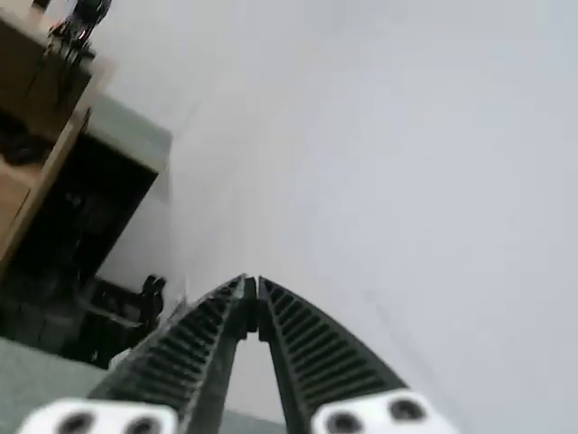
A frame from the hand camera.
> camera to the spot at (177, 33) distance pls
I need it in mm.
1127 millimeters.
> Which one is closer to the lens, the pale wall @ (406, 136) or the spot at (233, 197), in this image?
The pale wall @ (406, 136).
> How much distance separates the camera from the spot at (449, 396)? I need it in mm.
477 millimeters.
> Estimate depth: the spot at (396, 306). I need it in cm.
57.8 centimeters.
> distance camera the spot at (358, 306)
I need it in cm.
63.5 centimeters.
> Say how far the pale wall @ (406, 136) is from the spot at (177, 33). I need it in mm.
765 millimeters.
